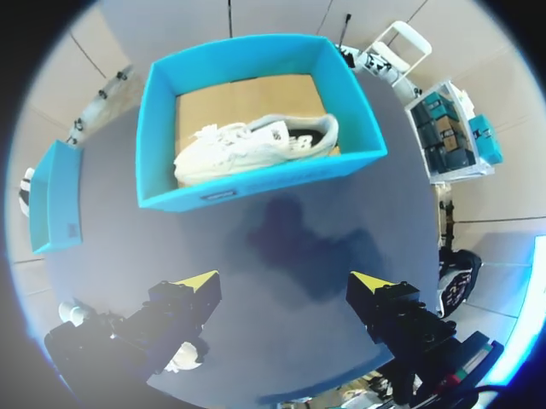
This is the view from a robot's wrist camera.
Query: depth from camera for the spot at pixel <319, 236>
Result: 359 mm
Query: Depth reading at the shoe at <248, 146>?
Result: 246 mm
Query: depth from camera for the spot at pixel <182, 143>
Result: 322 mm
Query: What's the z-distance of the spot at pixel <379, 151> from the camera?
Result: 239 mm
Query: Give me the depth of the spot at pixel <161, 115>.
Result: 258 mm
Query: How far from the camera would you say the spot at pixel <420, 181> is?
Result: 417 mm
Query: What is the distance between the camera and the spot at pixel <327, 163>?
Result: 223 mm
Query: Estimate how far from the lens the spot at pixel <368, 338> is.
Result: 366 mm
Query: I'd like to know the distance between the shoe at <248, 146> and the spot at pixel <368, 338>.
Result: 549 mm
